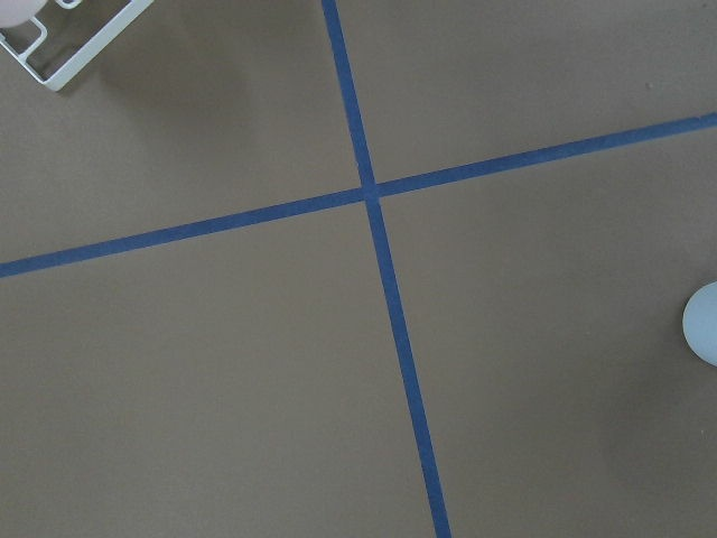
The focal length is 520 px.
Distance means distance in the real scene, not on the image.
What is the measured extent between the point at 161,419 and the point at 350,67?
0.279 metres

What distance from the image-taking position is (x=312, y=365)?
360 mm

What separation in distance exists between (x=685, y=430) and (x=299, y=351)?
0.268 meters

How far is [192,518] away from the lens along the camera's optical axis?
0.358 m

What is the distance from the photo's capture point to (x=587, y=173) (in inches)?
14.19

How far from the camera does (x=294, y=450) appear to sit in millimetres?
359

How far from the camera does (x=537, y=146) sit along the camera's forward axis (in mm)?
362

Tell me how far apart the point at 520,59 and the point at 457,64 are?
4.4 centimetres

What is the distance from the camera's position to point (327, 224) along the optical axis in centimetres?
36.3

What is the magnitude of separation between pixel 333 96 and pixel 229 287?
5.99 inches

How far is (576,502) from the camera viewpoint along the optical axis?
13.88 inches

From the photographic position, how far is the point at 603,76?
363mm

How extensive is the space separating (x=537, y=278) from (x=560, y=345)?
0.159 feet

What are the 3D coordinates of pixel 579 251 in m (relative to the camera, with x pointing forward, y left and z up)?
(0.359, -0.152, 0.014)

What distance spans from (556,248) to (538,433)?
127 mm

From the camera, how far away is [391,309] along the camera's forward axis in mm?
360

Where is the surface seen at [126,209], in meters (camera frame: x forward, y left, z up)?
(0.367, 0.164, 0.044)

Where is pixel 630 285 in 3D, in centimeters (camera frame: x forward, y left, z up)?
(35.7, -18.6, -0.9)
